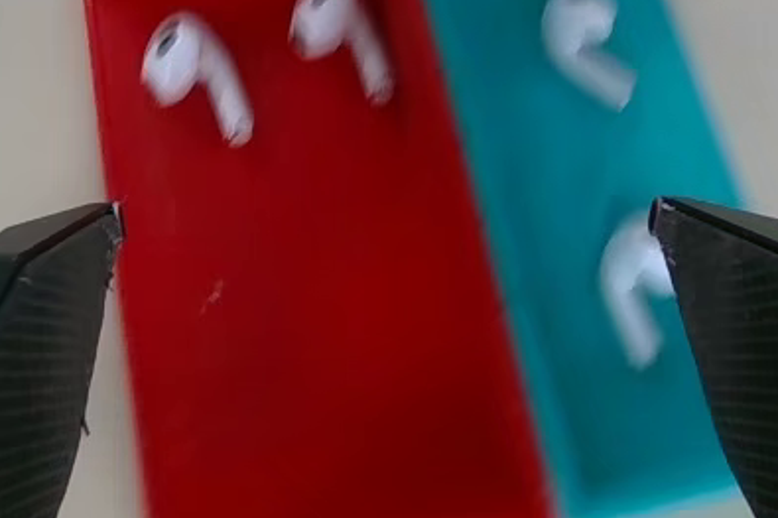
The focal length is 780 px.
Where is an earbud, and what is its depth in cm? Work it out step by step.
Location: (188, 56)
Opposite edges: (154, 35), (251, 131)
Apparent span = √((251 - 154)² + (131 - 35)²) = 136 px
Physical span ≈ 3.3 cm
Depth = focal length × physical span / apparent span = 780 × 3.3 / 136 = 18.9 cm
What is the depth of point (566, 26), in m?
0.199
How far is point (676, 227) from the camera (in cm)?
9.8
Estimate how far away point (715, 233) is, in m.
0.088
